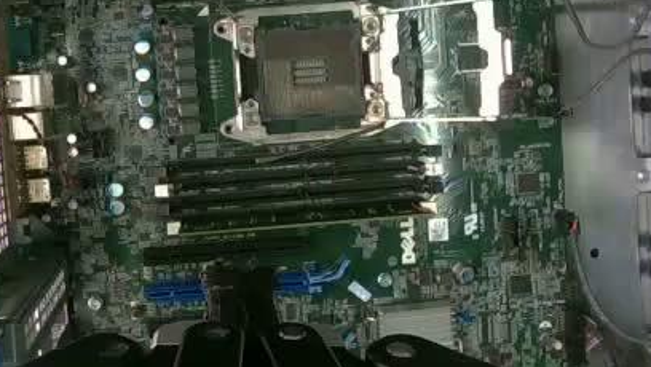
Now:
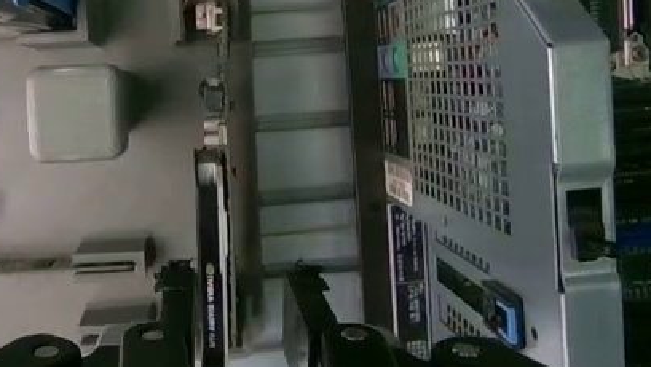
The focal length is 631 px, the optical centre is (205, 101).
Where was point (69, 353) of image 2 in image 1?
on the gripper
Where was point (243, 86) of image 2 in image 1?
out of view
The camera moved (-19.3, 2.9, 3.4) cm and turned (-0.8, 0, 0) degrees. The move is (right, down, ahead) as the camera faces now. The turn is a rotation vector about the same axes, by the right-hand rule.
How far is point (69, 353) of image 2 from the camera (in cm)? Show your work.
Match in image 1: it moves with the camera, so can't triangulate
Estimated depth ≈ 9.8 cm
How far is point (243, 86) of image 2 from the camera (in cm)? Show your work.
Match in image 1: out of view, so can't triangulate
Estimated depth ≈ 33.0 cm
